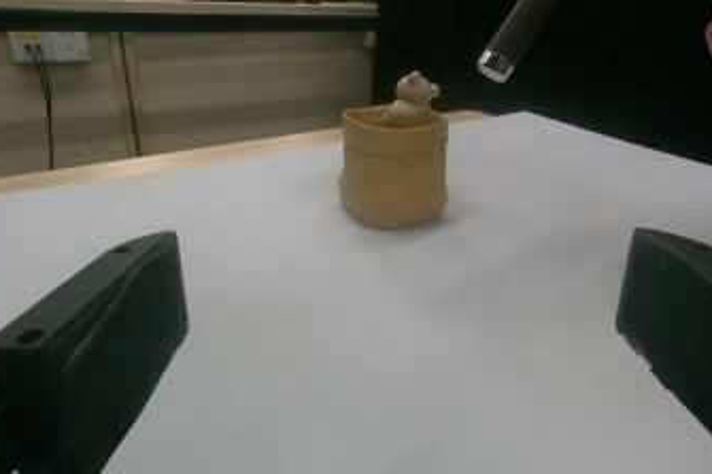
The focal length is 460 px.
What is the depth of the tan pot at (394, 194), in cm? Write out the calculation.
Physical size ≈ 7.3 cm
Opposite edges: (345, 166), (445, 166)
Size in the image = 445 - 345 = 100 px
Distance = focal length × physical size / size in the image = 460 × 7.3 / 100 = 33.6 cm
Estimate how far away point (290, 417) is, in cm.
19.4
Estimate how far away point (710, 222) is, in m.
0.392
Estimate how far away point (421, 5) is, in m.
1.379
